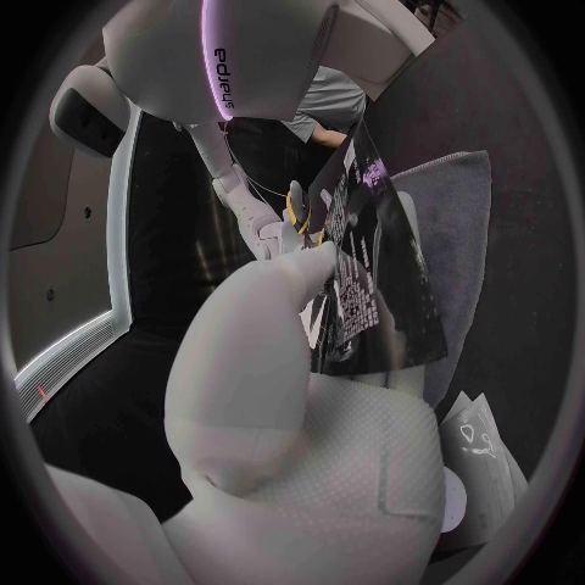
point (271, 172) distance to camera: 102.1 cm
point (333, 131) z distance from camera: 78.7 cm
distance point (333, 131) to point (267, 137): 46.9 cm
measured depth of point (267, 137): 96.6 cm
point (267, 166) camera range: 100.7 cm
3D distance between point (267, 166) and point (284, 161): 12.4 cm
